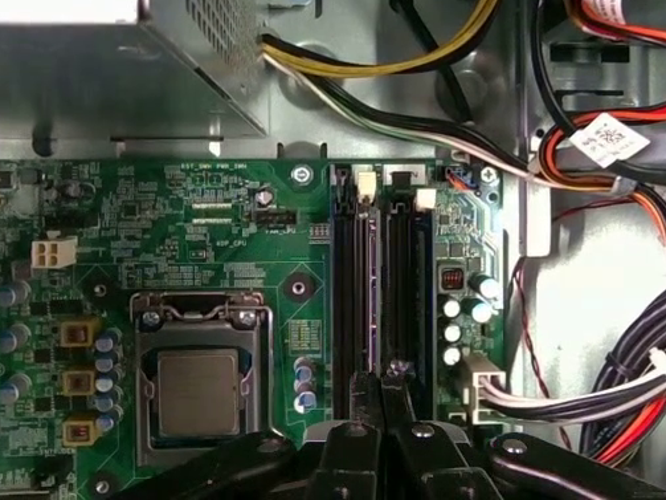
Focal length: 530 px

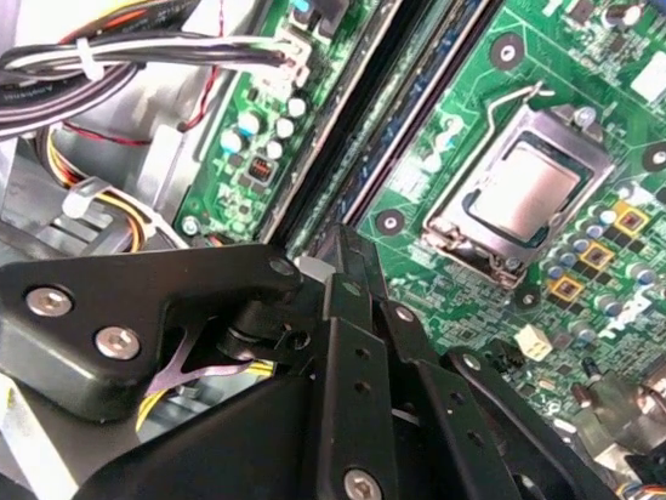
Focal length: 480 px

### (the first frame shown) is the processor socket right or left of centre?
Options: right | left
left

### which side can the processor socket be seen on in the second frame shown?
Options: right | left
right

